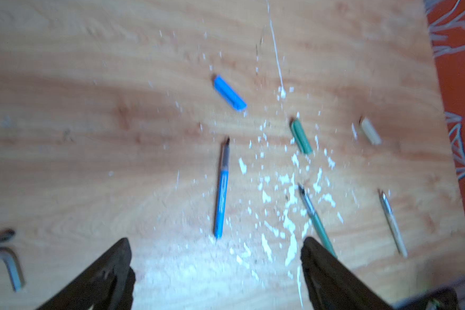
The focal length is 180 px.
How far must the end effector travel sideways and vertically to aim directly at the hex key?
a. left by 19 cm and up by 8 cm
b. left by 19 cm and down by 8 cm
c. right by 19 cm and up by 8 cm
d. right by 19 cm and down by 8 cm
b. left by 19 cm and down by 8 cm

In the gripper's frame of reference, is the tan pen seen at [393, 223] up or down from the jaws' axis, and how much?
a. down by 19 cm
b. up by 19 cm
a. down by 19 cm

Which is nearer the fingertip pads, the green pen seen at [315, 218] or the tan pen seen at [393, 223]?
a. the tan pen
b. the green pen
b. the green pen

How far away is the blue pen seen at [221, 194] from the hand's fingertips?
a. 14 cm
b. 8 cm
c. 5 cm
a. 14 cm

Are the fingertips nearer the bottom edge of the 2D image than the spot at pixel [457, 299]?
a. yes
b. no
b. no

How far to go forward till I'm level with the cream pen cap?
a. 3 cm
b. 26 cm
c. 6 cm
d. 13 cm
b. 26 cm

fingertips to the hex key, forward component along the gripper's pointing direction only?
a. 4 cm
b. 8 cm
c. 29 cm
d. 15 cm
a. 4 cm

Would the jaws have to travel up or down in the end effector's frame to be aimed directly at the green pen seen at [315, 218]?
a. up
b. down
b. down

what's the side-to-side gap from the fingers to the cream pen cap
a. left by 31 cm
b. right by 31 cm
b. right by 31 cm

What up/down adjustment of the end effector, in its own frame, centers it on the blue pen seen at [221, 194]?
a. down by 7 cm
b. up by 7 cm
a. down by 7 cm

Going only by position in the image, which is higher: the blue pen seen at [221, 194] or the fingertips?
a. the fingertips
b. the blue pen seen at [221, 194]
b. the blue pen seen at [221, 194]

